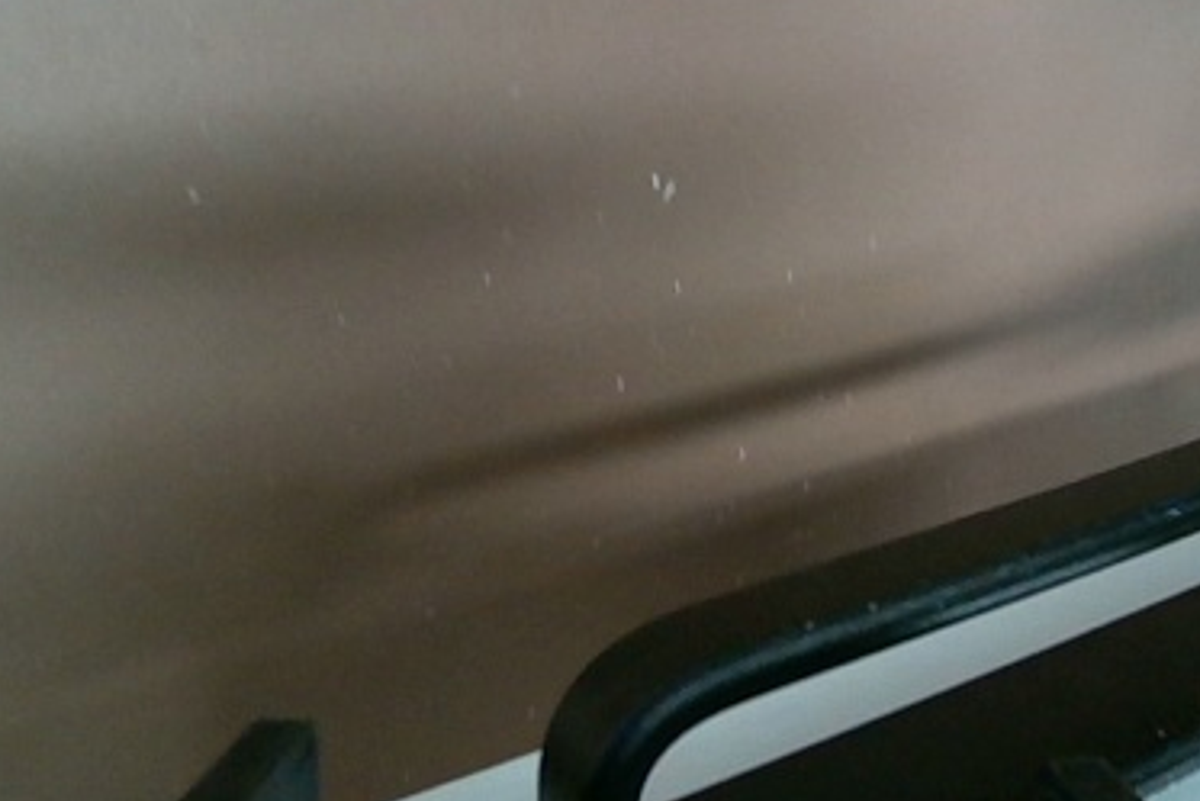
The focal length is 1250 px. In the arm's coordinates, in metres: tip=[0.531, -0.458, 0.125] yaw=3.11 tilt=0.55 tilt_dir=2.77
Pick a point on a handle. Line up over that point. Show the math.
Handle: at (686, 667)
Spot straight below the gripper: (687, 752)
Error right in the picture: about -0.007 m
Error up in the picture: about 0.022 m
Picture right, in the arm's axes = (cos(yaw), sin(yaw)) = (cos(3.11), sin(3.11)) = (-1.000, 0.032)
Picture up, in the arm's axes = (-sin(yaw), cos(yaw)) = (-0.032, -1.000)
Move = error right * picture right + error up * picture up = -0.007 * (-1.000, 0.032) + 0.022 * (-0.032, -1.000) = (0.006, -0.022) m
Target = tip + move = (0.531, -0.458) + (0.006, -0.022) = (0.537, -0.480) m
Distance to move = sqrt(0.006^2 + (-0.022)^2) = 0.023 m
Lined up to begin with (within 0.02 m)? 0.023 >= 0.02, so no
